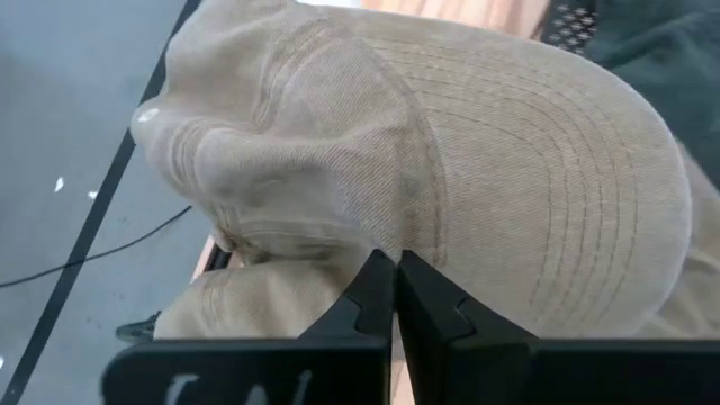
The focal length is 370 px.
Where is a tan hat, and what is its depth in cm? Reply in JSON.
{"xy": [358, 129], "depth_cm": 10.7}
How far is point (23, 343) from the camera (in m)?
1.427
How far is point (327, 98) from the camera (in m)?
0.113
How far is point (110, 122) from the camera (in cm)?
158.0
